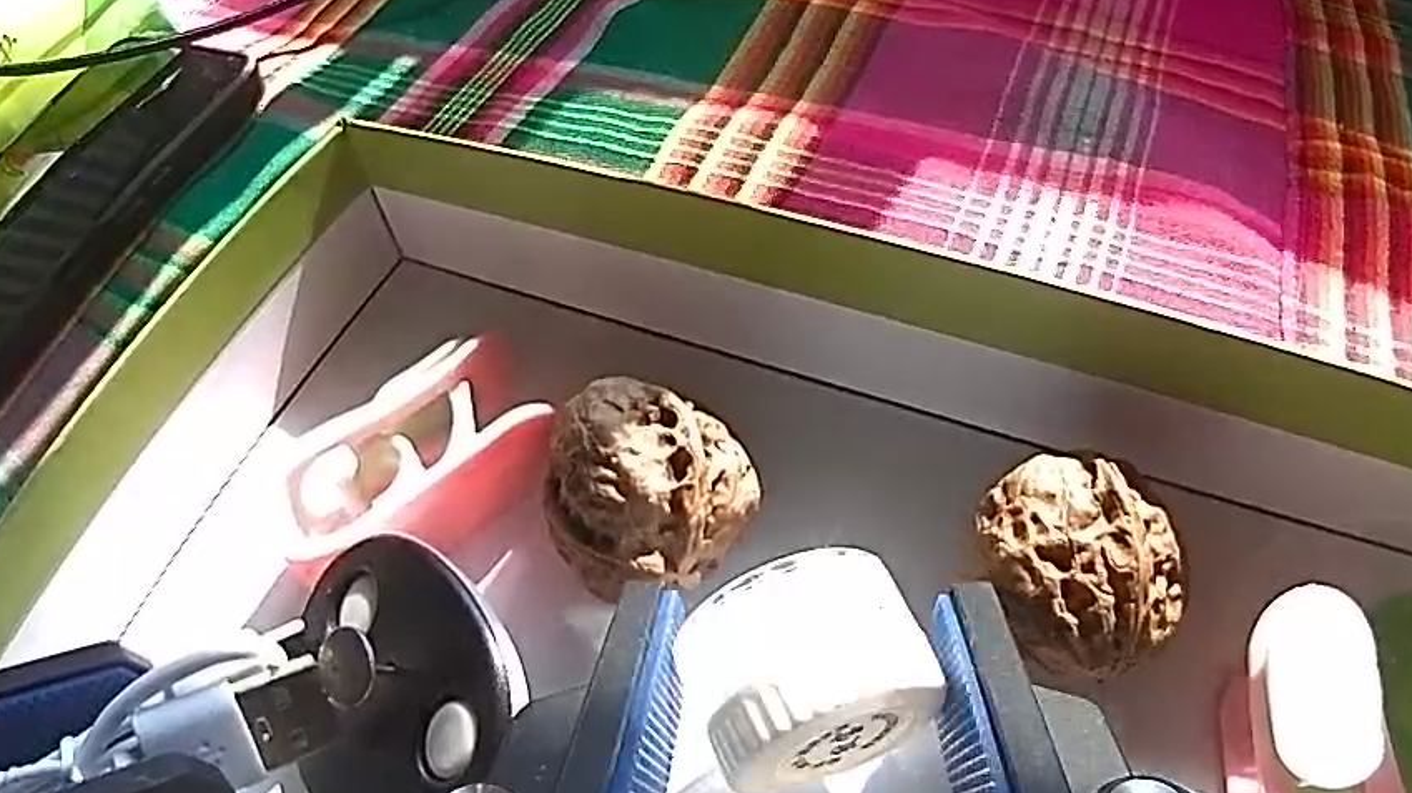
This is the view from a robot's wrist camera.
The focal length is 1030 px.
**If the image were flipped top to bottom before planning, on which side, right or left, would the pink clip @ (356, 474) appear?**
left

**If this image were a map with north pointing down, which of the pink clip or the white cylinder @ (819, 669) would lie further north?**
the white cylinder

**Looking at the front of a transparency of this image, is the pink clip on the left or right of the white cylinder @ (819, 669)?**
left

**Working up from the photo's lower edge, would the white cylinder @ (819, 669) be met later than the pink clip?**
no

